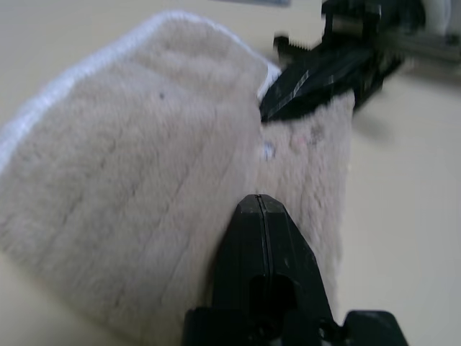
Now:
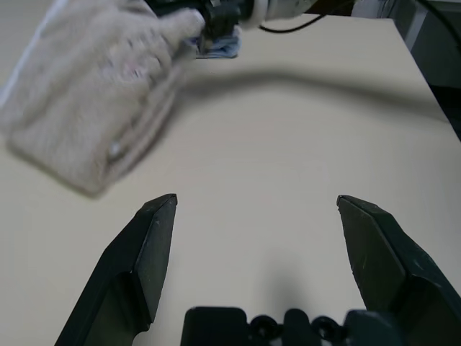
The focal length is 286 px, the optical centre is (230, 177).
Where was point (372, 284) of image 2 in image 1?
on the gripper
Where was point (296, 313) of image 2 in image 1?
on the gripper
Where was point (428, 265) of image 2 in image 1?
on the gripper
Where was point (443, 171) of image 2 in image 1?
out of view
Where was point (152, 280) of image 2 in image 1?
on the gripper
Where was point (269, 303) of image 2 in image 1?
out of view
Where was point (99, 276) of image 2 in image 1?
on the gripper
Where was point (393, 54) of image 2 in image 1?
out of view
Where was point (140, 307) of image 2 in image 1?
on the gripper
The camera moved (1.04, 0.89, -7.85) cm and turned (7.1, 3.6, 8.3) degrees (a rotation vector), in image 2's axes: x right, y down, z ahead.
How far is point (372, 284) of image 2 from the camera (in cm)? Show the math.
In image 1: it moves with the camera, so can't triangulate
Depth ≈ 8.9 cm
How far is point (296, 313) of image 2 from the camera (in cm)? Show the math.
In image 1: it moves with the camera, so can't triangulate
Depth ≈ 6.4 cm
